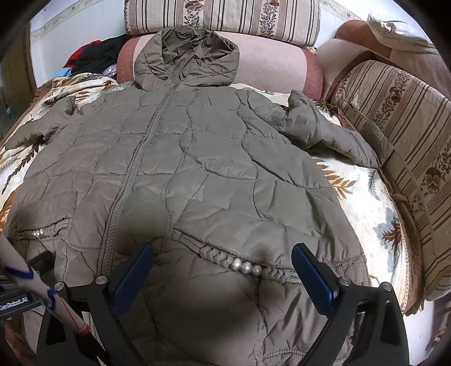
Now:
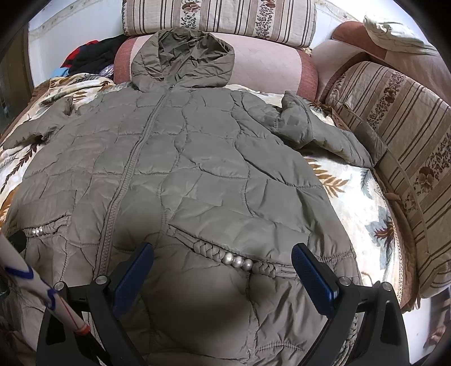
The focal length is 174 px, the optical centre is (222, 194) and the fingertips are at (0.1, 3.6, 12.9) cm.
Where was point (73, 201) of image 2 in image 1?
[74, 203]
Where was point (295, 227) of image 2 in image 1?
[305, 231]
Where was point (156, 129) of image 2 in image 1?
[160, 128]
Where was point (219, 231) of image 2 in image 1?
[228, 235]
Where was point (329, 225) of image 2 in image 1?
[340, 228]
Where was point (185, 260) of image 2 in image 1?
[191, 265]
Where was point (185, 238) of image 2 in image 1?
[191, 242]
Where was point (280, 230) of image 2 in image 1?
[290, 233]
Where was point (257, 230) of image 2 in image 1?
[267, 234]
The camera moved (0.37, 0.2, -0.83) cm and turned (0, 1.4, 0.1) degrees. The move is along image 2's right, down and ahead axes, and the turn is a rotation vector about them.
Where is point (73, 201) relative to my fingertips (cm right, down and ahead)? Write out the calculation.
Match in image 1: (74, 203)
Lens distortion: too large to triangulate
Estimated depth ≈ 14.6 cm
Right of the camera ≈ -17.4 cm
Down from the camera ≈ 0.8 cm
From the fingertips = (right, down, depth) − fingertips = (-17.4, 0.8, 14.6) − (0.1, 3.6, 12.9) = (-17.5, -2.8, 1.7) cm
Would the fingertips close on that exact spot? no
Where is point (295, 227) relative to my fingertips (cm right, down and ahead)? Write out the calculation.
Match in image 1: (305, 231)
Lens distortion: too large to triangulate
Estimated depth ≈ 17.1 cm
Right of the camera ≈ 7.7 cm
Down from the camera ≈ 3.6 cm
From the fingertips = (right, down, depth) − fingertips = (7.7, 3.6, 17.1) − (0.1, 3.6, 12.9) = (7.6, 0.0, 4.2) cm
Would the fingertips close on that exact spot? no
